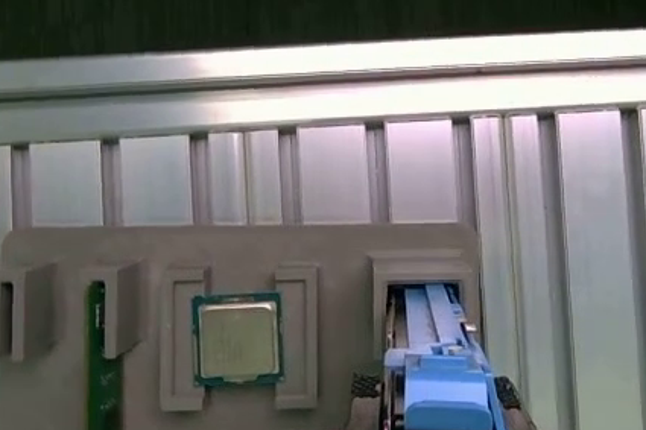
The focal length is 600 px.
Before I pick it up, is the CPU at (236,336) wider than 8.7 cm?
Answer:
No
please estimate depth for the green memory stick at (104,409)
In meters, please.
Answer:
The camera is 0.24 m from the green memory stick at (104,409).
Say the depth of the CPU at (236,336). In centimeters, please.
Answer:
Maybe 25 cm.
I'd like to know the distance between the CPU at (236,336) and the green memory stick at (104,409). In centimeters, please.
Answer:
That's roughly 6 cm.
